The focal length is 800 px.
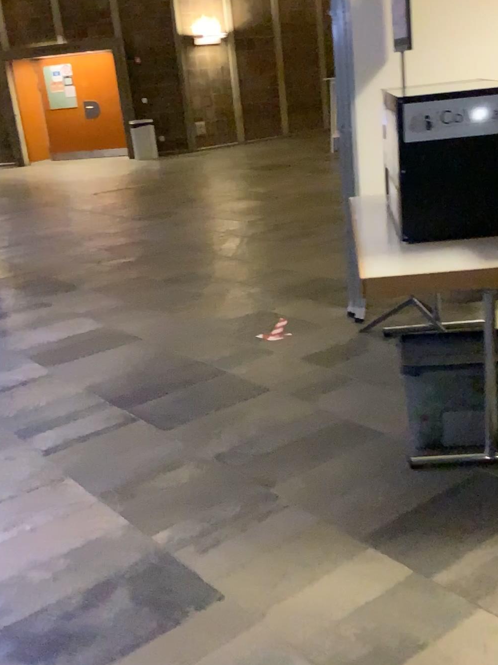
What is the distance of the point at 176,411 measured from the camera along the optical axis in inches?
139

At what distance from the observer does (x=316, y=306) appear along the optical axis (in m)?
4.82

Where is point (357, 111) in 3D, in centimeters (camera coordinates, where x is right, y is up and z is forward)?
(59, 119, 431)

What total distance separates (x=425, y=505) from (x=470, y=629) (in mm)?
619

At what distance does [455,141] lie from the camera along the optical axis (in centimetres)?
283

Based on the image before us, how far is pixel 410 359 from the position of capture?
302cm

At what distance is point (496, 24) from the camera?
161 inches

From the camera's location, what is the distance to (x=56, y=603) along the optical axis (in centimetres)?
229

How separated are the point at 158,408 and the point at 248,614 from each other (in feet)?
5.10

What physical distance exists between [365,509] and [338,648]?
0.67 m

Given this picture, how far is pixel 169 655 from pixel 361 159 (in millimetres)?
2948

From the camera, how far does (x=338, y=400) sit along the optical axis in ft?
11.4

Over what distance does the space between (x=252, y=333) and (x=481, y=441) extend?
1860 millimetres

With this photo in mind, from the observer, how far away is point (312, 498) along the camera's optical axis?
8.92ft

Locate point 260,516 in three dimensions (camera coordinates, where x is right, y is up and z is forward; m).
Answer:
(0.04, -0.61, 2.64)

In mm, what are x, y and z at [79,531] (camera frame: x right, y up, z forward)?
(-562, -662, 2661)

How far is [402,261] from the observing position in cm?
272
